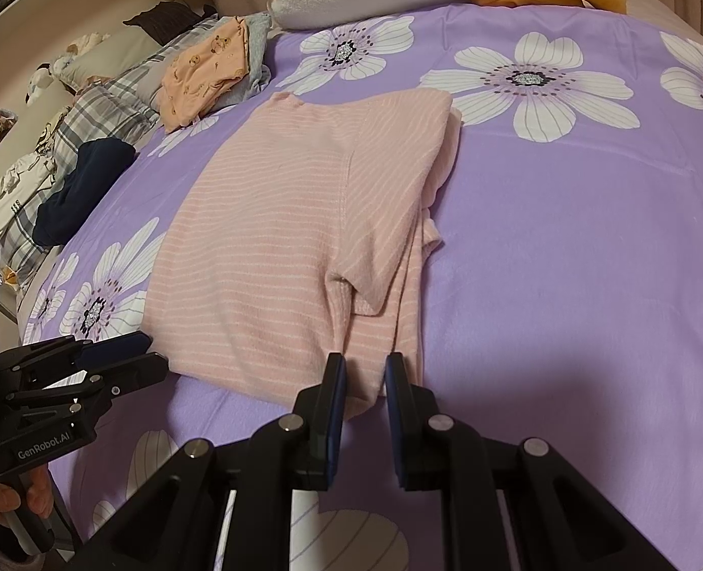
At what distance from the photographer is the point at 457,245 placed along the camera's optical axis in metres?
0.15

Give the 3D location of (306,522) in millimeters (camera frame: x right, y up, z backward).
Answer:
(-21, -99, -102)

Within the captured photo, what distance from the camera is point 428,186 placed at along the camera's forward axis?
15.7 cm

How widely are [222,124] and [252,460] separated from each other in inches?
19.94

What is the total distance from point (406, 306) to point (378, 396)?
0.04m

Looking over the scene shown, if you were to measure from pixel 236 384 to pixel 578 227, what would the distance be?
7.57 inches

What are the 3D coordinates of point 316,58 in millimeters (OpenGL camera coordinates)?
(-67, 392, -433)

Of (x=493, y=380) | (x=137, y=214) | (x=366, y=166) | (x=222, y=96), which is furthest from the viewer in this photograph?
(x=222, y=96)

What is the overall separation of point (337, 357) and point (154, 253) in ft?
0.79

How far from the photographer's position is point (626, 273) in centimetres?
10.9

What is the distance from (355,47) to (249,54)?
0.707 feet

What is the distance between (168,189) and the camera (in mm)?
348

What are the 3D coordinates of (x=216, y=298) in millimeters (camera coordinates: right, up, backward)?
(-71, -7, -154)

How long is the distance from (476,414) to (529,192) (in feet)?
0.42

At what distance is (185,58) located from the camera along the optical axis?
46.0 centimetres

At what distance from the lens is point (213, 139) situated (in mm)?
394

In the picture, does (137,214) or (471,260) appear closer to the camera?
(471,260)

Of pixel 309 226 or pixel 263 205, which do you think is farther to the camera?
pixel 263 205

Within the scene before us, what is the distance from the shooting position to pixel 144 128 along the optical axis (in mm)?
740

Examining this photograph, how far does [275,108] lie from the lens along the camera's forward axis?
248 mm

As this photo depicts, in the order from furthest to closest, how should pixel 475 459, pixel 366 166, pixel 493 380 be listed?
pixel 366 166 > pixel 493 380 > pixel 475 459

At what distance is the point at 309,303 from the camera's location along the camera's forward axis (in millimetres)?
134

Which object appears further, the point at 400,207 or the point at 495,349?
the point at 400,207
